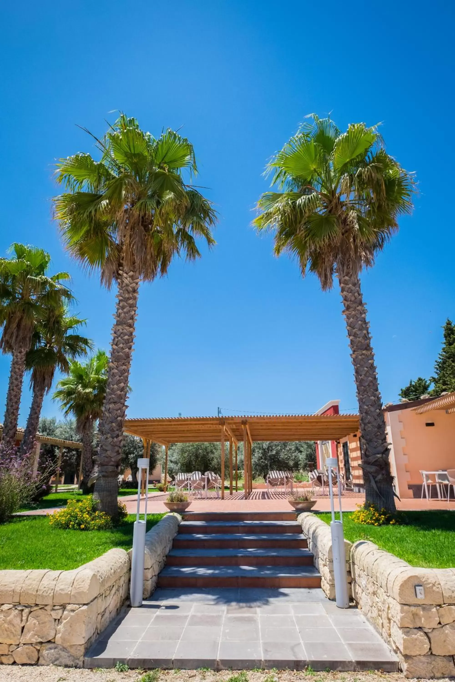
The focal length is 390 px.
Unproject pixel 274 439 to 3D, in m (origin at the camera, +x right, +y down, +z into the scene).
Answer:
(2.24, 4.66, 18.30)

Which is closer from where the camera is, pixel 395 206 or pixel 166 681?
pixel 166 681

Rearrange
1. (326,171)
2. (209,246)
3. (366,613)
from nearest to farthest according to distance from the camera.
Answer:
(366,613), (326,171), (209,246)

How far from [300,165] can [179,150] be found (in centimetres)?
273

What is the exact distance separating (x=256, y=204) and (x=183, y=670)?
862 cm

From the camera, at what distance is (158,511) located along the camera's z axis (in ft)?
32.3

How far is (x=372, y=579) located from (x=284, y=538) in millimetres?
2899

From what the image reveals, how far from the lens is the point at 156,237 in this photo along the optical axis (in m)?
9.60

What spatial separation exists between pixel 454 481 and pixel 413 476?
238 cm

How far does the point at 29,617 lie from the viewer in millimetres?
3848

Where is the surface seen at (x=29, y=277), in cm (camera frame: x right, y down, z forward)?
(-676, -218, 1317)

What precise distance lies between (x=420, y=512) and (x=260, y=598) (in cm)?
439

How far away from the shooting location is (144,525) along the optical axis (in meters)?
5.11

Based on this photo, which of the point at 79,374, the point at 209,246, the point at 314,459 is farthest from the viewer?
the point at 314,459

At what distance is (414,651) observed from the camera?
3.52 meters

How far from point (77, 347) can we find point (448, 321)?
28638 mm

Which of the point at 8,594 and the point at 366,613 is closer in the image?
the point at 8,594

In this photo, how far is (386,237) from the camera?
30.0 ft

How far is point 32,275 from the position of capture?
1350 cm

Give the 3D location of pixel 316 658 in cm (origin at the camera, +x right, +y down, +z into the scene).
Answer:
(84, 301, 365)

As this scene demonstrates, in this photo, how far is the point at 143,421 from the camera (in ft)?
43.3

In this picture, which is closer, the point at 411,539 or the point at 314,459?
the point at 411,539

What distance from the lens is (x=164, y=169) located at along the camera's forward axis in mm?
8781
